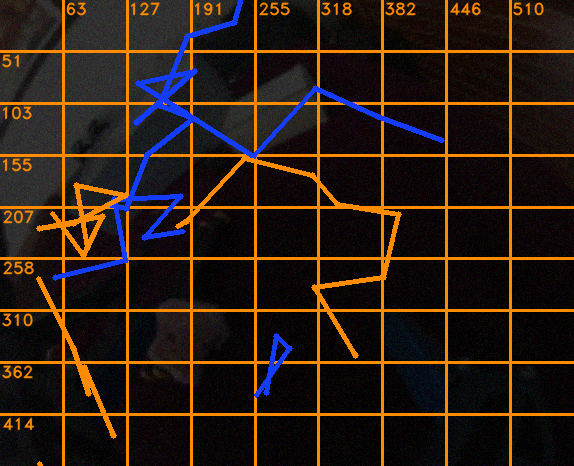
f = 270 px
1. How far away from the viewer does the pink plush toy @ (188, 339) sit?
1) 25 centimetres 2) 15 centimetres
2
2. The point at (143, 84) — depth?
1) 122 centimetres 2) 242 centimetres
1
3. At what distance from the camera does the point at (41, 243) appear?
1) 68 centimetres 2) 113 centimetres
2
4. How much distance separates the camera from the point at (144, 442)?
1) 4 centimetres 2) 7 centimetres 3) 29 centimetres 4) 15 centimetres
4
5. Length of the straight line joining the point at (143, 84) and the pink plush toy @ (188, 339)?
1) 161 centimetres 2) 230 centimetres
1
